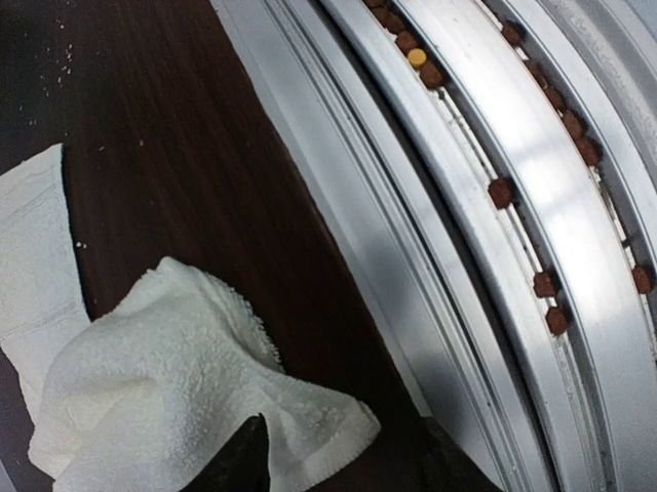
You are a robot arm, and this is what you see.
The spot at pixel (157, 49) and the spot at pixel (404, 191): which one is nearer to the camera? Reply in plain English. Looking at the spot at pixel (157, 49) and the spot at pixel (404, 191), the camera sits closer to the spot at pixel (404, 191).
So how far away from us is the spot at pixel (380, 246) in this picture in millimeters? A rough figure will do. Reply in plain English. The spot at pixel (380, 246) has a depth from the camera of 96 mm.
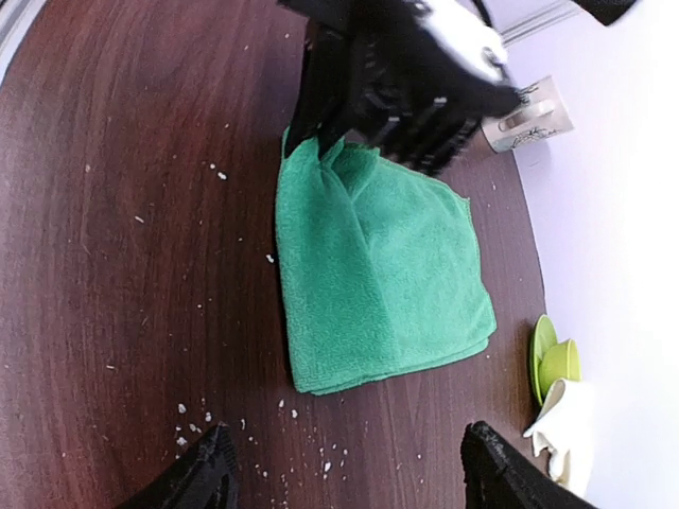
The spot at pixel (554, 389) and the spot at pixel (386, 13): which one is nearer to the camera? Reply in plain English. Looking at the spot at pixel (554, 389) and the spot at pixel (386, 13), the camera sits closer to the spot at pixel (386, 13).
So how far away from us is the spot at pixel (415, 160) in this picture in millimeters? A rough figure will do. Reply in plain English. The spot at pixel (415, 160) has a depth from the camera of 98 mm.
